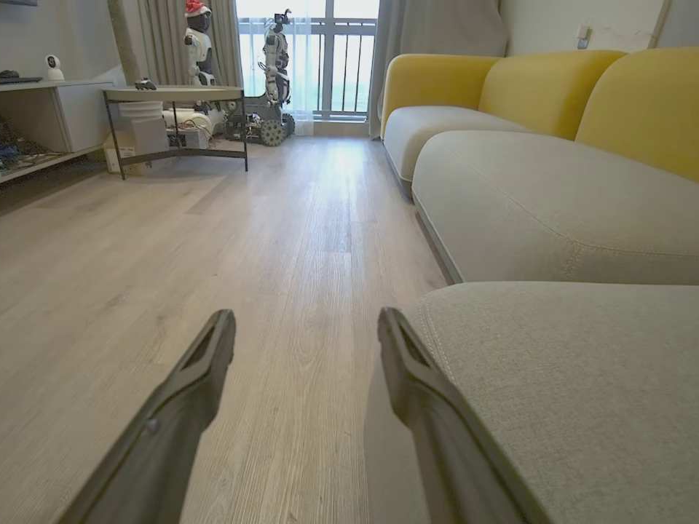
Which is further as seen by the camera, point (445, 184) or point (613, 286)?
point (445, 184)

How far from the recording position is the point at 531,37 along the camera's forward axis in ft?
8.315

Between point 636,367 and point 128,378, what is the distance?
0.790 metres

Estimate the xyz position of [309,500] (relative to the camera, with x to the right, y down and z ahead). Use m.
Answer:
(-0.060, 0.351, 0.525)

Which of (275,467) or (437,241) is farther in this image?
(437,241)

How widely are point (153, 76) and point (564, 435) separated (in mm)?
3565

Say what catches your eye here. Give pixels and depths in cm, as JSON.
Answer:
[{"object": "side table", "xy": [173, 95], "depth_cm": 180.9}, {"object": "seat", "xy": [603, 379], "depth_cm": 28.6}]

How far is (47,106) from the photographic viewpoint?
1580mm

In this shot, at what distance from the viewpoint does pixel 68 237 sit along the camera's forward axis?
48.79 inches

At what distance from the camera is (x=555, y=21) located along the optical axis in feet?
7.371

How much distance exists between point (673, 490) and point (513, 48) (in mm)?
3239

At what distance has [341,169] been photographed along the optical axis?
7.533 ft

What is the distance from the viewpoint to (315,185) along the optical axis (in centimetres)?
195.1

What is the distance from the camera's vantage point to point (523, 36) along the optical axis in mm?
2633

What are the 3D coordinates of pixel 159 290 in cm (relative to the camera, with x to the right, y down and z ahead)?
(-54.2, 8.3, 97.4)

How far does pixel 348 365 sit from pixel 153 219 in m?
1.131

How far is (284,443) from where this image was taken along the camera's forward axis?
60.2cm

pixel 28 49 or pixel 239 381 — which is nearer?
pixel 239 381
